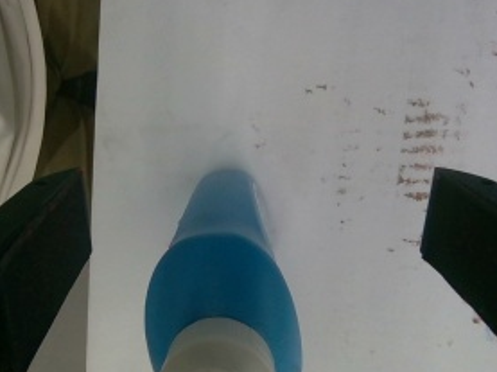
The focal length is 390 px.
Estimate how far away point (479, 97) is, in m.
0.272
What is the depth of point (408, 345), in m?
0.293
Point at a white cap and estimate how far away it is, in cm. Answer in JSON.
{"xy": [217, 349], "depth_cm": 10.1}
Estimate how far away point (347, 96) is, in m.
0.276
